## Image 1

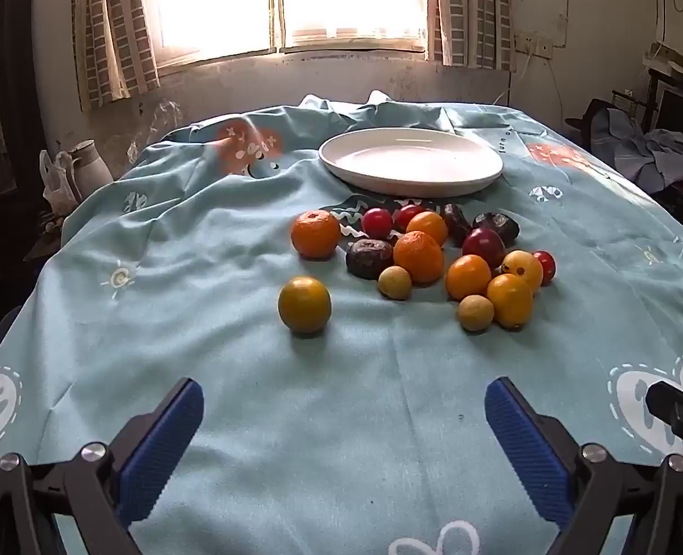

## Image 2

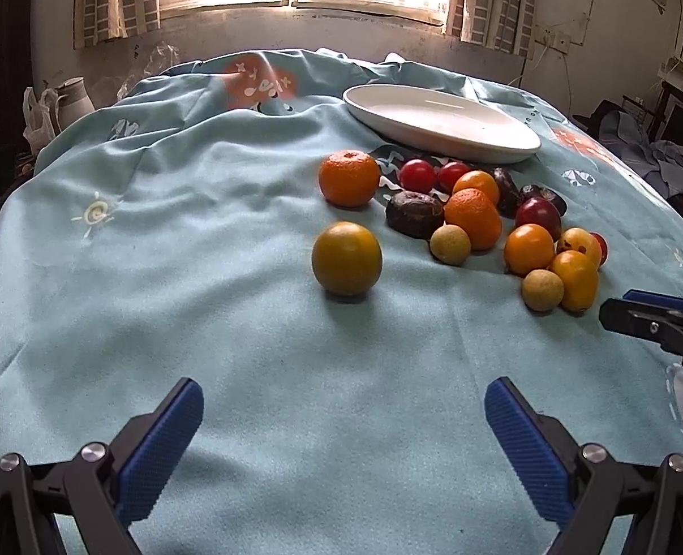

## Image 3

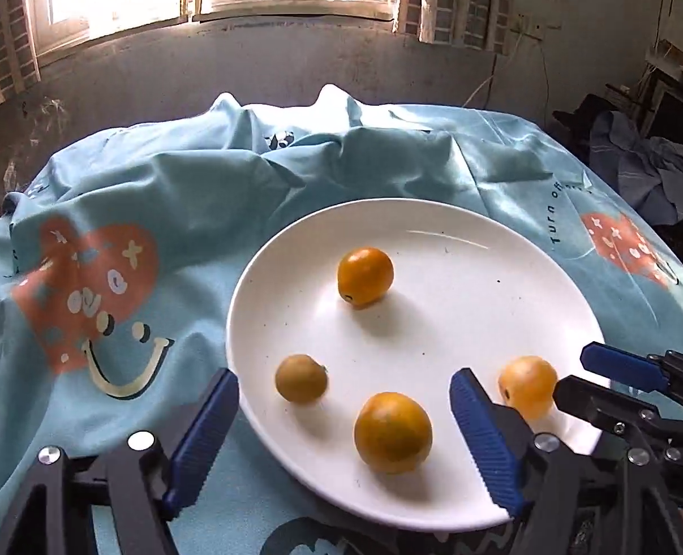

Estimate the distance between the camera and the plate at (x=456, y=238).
294 millimetres.

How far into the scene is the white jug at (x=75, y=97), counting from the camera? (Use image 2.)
652 millimetres.

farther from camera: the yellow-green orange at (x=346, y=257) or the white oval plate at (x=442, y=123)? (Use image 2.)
The white oval plate.

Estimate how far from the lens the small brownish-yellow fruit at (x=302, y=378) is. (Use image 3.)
174 millimetres.

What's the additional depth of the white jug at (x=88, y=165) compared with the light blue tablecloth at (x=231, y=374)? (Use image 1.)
588 millimetres.

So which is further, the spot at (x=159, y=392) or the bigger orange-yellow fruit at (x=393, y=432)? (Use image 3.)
The spot at (x=159, y=392).

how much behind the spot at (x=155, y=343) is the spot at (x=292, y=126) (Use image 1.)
306 millimetres.

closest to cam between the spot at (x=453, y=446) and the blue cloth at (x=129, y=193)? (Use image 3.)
The spot at (x=453, y=446).

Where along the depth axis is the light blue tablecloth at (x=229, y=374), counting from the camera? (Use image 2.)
149 millimetres.

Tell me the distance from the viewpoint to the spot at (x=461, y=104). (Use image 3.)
1023 millimetres.

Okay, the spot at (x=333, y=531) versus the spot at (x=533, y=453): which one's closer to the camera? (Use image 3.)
The spot at (x=533, y=453).

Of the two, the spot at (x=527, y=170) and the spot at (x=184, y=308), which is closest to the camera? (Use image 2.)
The spot at (x=184, y=308).

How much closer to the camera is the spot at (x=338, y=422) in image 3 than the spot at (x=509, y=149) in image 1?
361 millimetres.

